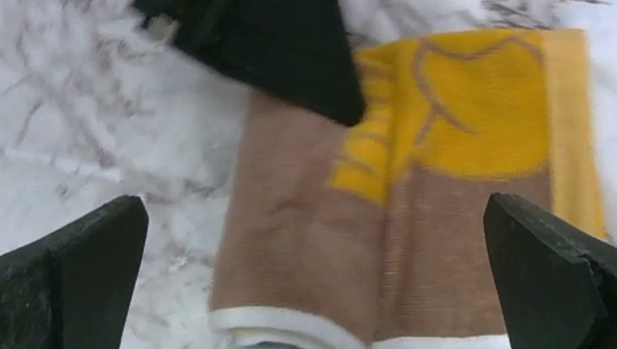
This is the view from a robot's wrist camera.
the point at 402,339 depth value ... 22.8 cm
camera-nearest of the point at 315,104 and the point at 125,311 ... The point at 125,311
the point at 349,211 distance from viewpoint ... 21.8 cm
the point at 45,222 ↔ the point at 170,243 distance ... 6.1 cm
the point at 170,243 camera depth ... 26.2 cm
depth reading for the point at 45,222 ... 27.2 cm
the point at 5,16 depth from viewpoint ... 31.0 cm
